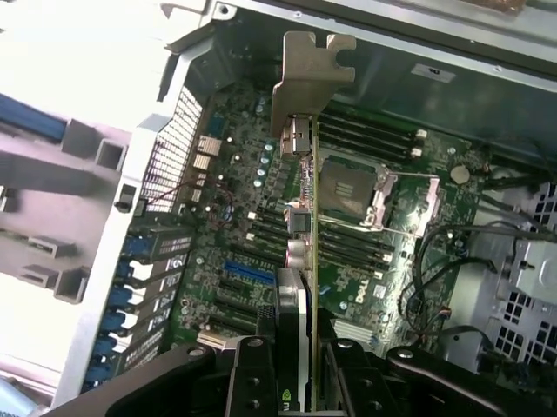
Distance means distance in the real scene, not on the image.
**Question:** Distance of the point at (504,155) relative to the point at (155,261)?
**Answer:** 379 mm

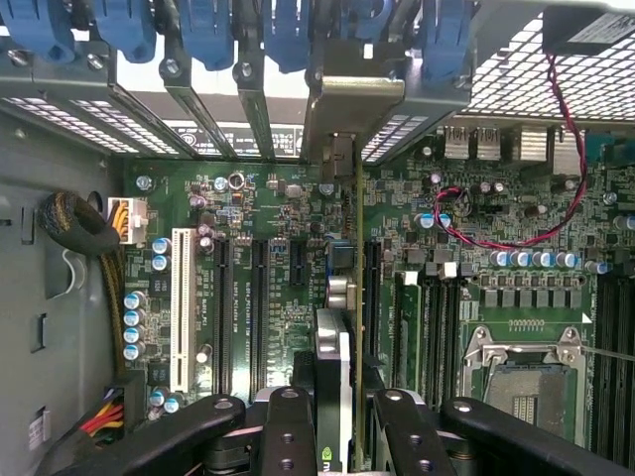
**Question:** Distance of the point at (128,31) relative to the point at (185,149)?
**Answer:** 101 mm

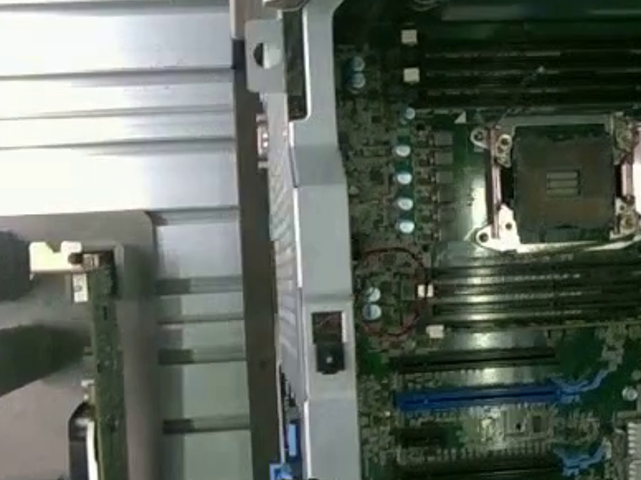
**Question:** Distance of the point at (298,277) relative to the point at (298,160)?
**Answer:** 39 mm

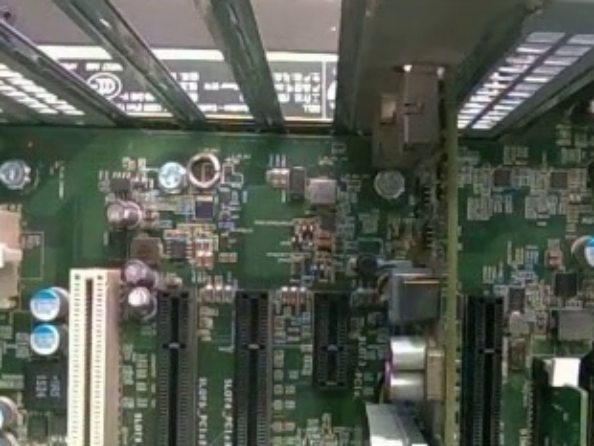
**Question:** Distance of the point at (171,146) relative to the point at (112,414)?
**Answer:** 72 mm

